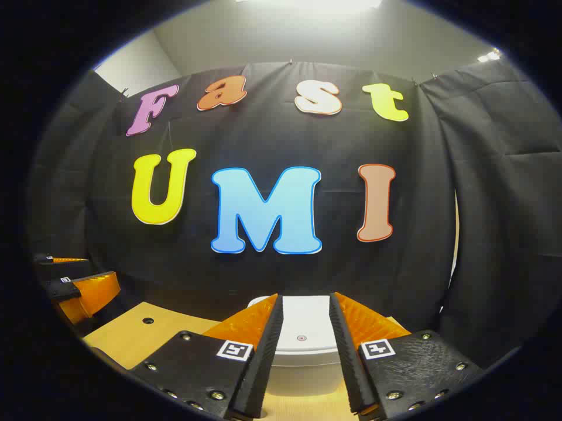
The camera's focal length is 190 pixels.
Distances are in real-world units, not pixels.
distance from the spot at pixel (x=171, y=223) to the spot at pixel (x=239, y=304) is roughly 39.8 cm
In this image, the depth of the spot at pixel (x=230, y=204) is roughly 55.7 cm.
The spot at pixel (x=222, y=239) appears at a camera distance of 55.8 cm.
The vector from the spot at pixel (x=318, y=287) to the spot at pixel (x=222, y=239) has a length of 35.9 cm.
The spot at pixel (x=429, y=107) and the spot at pixel (x=244, y=128) are 87.1 cm apart.
The spot at pixel (x=239, y=304) lies at roughly 57.8 cm from the camera.
The distance between the lens and the spot at pixel (x=318, y=287) is 56.8 cm.
The camera is separated from the spot at pixel (x=244, y=128) by 58.9 cm.
